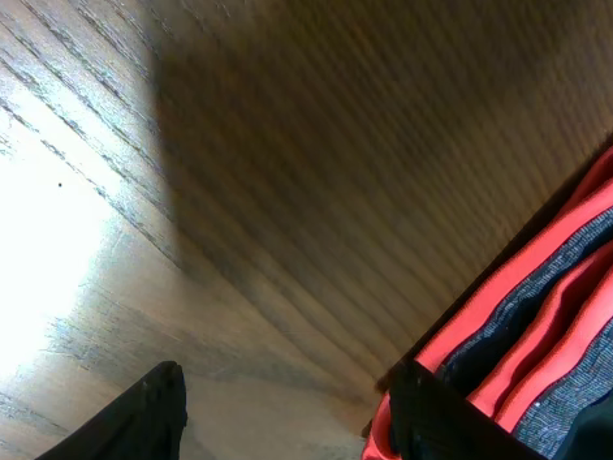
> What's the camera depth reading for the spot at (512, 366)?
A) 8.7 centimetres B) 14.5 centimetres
B) 14.5 centimetres
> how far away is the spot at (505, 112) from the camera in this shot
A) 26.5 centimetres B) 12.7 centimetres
B) 12.7 centimetres
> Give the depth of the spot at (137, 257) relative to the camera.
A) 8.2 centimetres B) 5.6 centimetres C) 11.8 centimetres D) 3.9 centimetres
C) 11.8 centimetres
